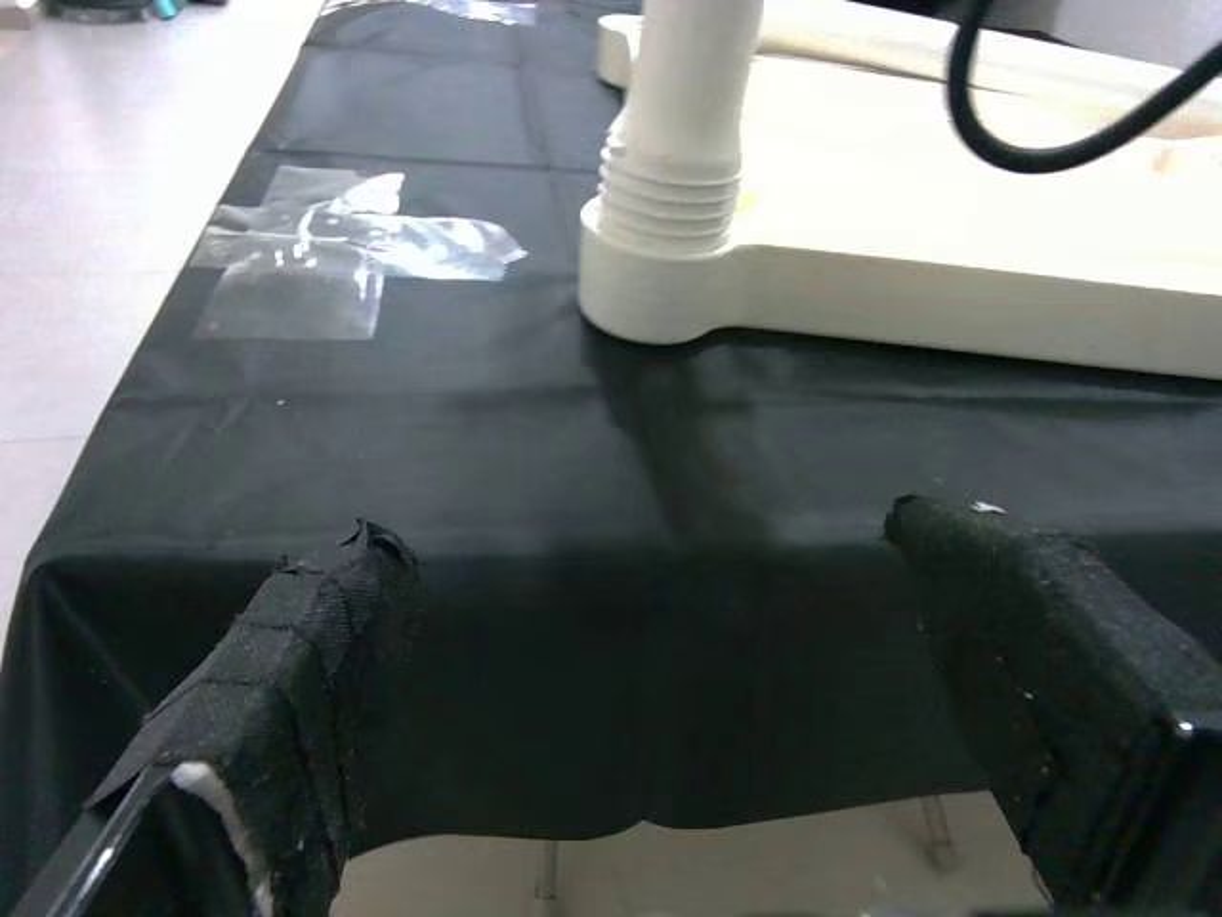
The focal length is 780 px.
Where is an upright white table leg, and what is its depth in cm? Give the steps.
Position in the image: (680, 94)
Edges: (620, 113), (738, 132)
Apparent span = √((738 − 620)² + (132 − 113)²) = 120 px
Actual span ≈ 4.1 cm
Distance = focal length × actual span / apparent span = 780 × 4.1 / 120 = 26.6 cm
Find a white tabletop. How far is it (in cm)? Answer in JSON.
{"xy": [915, 285], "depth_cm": 29.6}
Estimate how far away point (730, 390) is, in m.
0.274
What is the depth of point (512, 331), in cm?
28.6
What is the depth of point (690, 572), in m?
0.214
